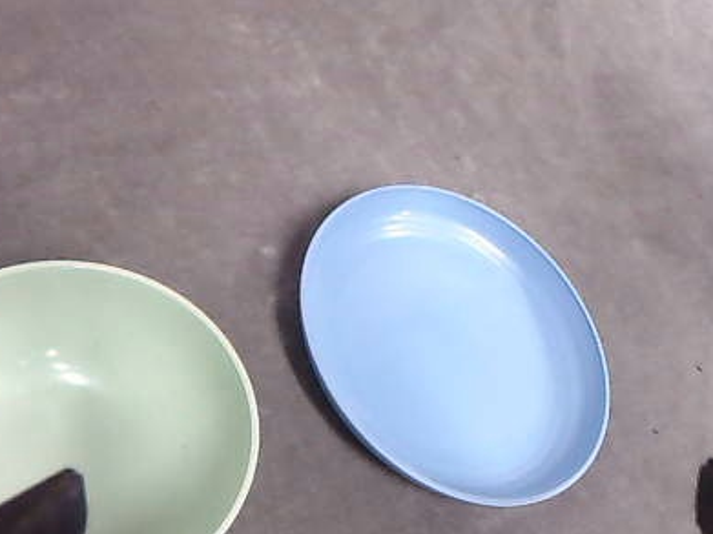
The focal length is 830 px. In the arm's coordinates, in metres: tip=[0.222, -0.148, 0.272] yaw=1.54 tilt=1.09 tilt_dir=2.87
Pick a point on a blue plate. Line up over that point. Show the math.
Blue plate: pixel (456, 350)
Where the gripper would land: below the image
Gap right in the image ≈ 0.148 m
Gap up in the image ≈ 0.218 m
Image right, in the arm's axes = (cos(yaw), sin(yaw)) = (cos(1.54), sin(1.54)) = (0.031, 1.000)
Image up, in the arm's axes = (-sin(yaw), cos(yaw)) = (-1.000, 0.031)
Move = gap right × image right + gap up × image up = 0.148 × (0.031, 1.000) + 0.218 × (-1.000, 0.031) = (-0.213, 0.155) m
New position = tip + move = (0.222, -0.148) + (-0.213, 0.155) = (0.009, 0.007) m
Distance to move = √((-0.213)² + 0.155²) = 0.263 m
Lined up to begin with (within 0.02 m)? 0.263 ≥ 0.02, so no
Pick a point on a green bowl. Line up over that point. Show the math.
Green bowl: pixel (42, 369)
Where the gripper would land: below the image
Gap right in the image ≈ -0.061 m
Gap up in the image ≈ 0.141 m
Image right, in the arm's axes = (cos(yaw), sin(yaw)) = (cos(1.54), sin(1.54)) = (0.031, 1.000)
Image up, in the arm's axes = (-sin(yaw), cos(yaw)) = (-1.000, 0.031)
Move = gap right × image right + gap up × image up = -0.061 × (0.031, 1.000) + 0.141 × (-1.000, 0.031) = (-0.143, -0.057) m
New position = tip + move = (0.222, -0.148) + (-0.143, -0.057) = (0.079, -0.205) m
Distance to move = √((-0.143)² + (-0.057)²) = 0.154 m
Lined up to begin with (within 0.02 m)? 0.154 ≥ 0.02, so no
